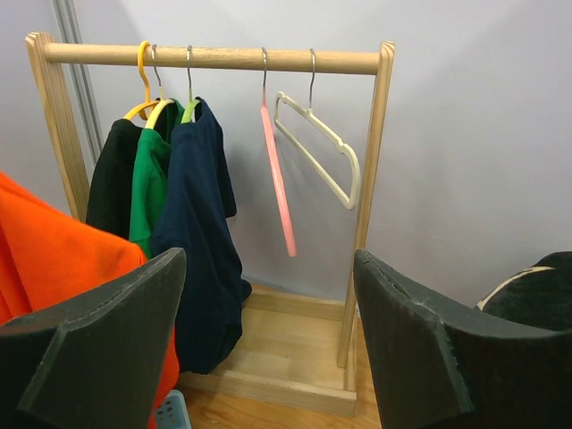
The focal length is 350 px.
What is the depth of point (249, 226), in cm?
88.6
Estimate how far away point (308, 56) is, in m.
0.462
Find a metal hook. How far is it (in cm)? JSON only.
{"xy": [315, 60], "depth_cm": 45.9}
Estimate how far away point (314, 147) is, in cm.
72.5
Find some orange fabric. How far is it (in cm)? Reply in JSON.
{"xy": [56, 258], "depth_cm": 22.3}
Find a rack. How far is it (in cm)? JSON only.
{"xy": [292, 357], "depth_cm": 70.6}
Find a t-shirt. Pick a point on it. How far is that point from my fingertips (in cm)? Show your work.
Where the fingertips would meet: pixel (268, 258), depth ≈ 14.9 cm
T-shirt: pixel (199, 205), depth ≈ 44.1 cm
Forward = object depth - fingertip depth = 44.1 - 14.9 = 29.2 cm
Right of the fingertips ≈ -10.0 cm
Down from the fingertips ≈ -2.9 cm
Straight-line distance = √(forward² + right² + down²) = √(29.2² + (-10.0)² + (-2.9)²) = 31.0 cm
